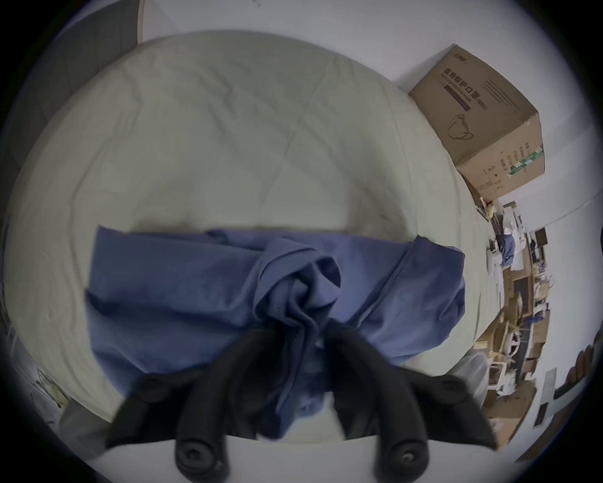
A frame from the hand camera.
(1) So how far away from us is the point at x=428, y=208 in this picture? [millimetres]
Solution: 278 millimetres
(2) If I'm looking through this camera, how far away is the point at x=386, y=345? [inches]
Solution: 6.2 inches
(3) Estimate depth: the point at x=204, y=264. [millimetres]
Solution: 111 millimetres
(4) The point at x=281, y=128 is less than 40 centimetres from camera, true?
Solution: Yes
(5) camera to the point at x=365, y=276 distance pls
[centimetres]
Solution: 16.0 centimetres
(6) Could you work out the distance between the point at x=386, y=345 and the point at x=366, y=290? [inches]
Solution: 2.8 inches
